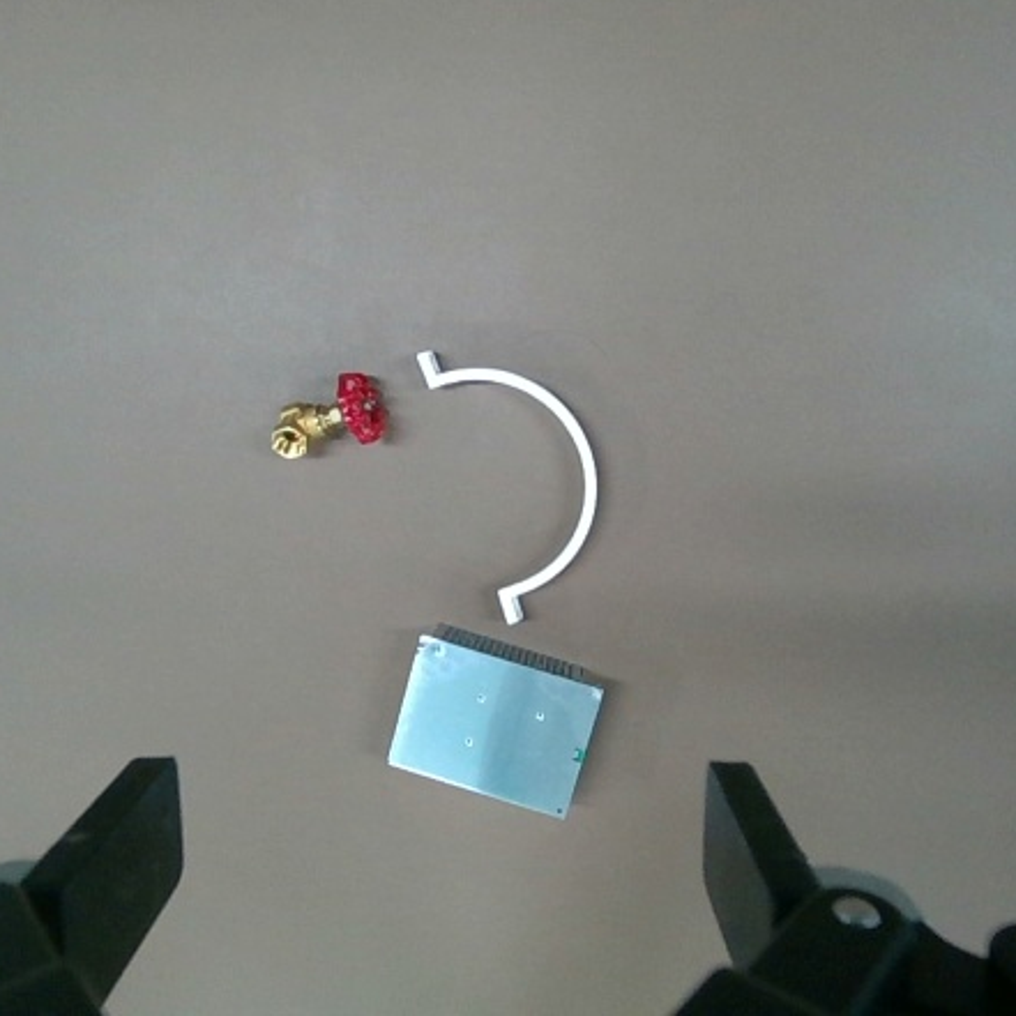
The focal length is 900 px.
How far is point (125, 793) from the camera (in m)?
0.135
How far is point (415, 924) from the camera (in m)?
0.673
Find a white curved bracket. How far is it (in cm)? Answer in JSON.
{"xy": [436, 376], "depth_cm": 62.5}
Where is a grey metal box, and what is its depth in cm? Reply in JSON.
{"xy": [498, 717], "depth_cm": 61.3}
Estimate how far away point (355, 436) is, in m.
0.607
